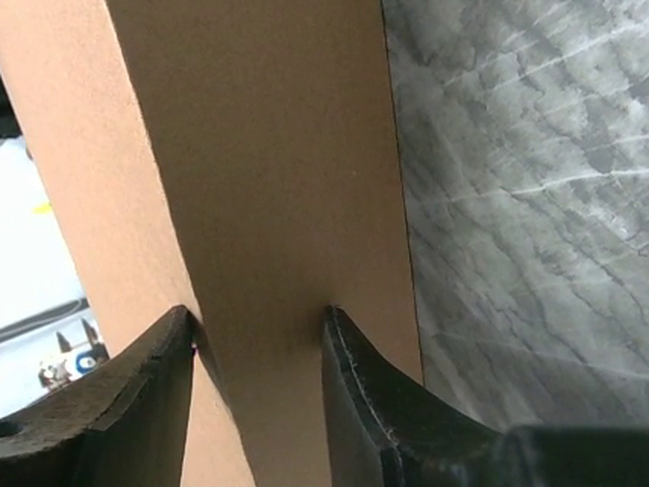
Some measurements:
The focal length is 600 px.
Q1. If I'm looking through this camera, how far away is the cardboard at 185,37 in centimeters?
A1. About 10 cm.

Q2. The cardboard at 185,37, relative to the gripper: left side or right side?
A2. Left.

